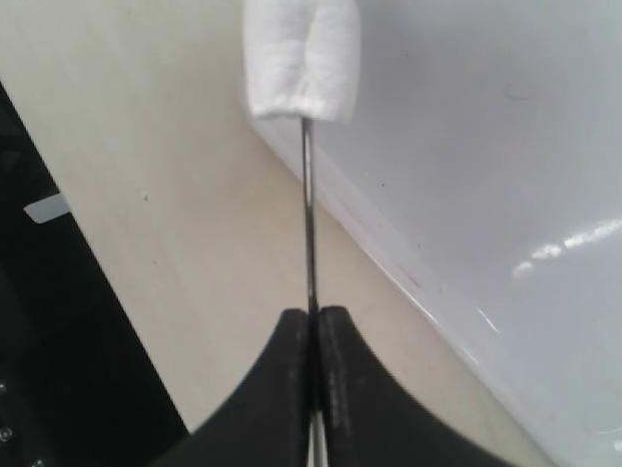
Question: I need to know which of the surface at <130, 437> and the surface at <28, 204> is farther from the camera.
Answer: the surface at <28, 204>

Question: Based on this photo, what's the distance between the surface at <372, 113> and the surface at <552, 355>?
Answer: 13.6cm

Question: Which of the surface at <321, 426> and the surface at <372, 113> is at the greater distance from the camera?
Answer: the surface at <372, 113>

Question: What distance is there between the surface at <305, 370> and the surface at <343, 334>?
Answer: 1.3cm

